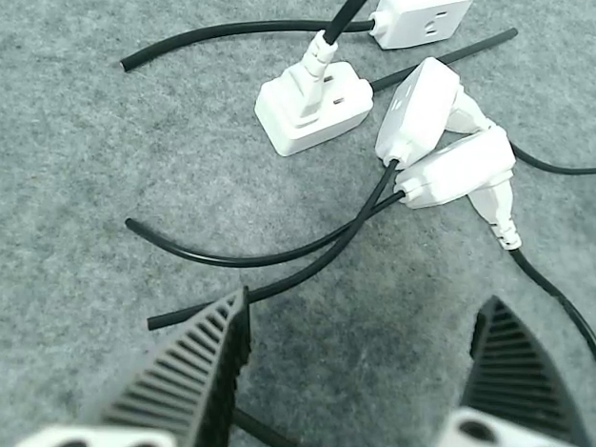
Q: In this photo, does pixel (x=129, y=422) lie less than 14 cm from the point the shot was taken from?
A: yes
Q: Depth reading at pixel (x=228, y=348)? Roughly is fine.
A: 10 cm
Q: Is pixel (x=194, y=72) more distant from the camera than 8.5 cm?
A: yes
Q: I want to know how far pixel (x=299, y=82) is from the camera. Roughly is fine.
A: 17 cm
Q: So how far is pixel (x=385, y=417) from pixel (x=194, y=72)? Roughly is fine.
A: 17 cm
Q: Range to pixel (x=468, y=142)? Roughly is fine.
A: 19 cm
